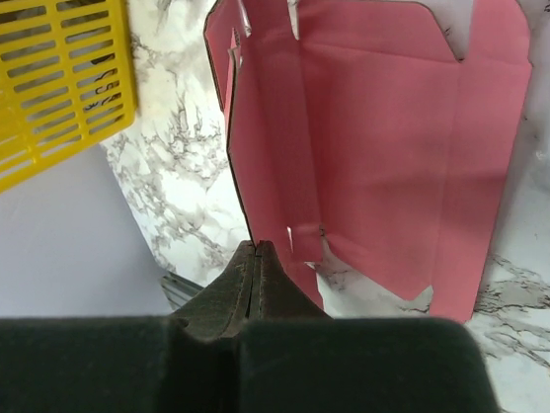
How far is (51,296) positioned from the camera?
2.146ft

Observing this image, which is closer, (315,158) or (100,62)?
(315,158)

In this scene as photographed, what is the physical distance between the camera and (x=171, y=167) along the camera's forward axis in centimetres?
43.3

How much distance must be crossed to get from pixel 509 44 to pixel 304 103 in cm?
9.7

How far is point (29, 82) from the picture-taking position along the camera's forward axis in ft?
1.027

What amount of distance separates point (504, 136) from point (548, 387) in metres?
0.119

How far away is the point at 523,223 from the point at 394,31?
0.301 feet

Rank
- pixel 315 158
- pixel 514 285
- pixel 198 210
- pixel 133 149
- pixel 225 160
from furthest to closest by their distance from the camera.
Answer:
1. pixel 133 149
2. pixel 198 210
3. pixel 225 160
4. pixel 315 158
5. pixel 514 285

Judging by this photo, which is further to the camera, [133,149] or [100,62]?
[133,149]

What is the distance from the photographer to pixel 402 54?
157mm

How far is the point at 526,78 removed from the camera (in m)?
0.127

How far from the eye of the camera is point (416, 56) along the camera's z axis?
15.3 centimetres

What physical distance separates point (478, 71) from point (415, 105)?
30mm

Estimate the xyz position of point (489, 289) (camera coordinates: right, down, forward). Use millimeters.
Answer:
(98, 37, 176)

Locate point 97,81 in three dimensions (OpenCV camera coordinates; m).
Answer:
(-0.168, -0.118, 0.361)

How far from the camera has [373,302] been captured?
0.249 metres

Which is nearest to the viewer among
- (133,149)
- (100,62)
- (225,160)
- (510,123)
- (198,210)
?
(510,123)

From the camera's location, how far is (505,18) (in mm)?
124

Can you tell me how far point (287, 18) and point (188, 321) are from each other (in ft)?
0.481

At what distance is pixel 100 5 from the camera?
31.4 cm

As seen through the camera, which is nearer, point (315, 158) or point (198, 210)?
point (315, 158)

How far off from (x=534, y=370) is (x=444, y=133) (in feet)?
0.381

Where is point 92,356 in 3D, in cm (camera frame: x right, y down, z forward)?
(-1.5, 1.2, 3.2)
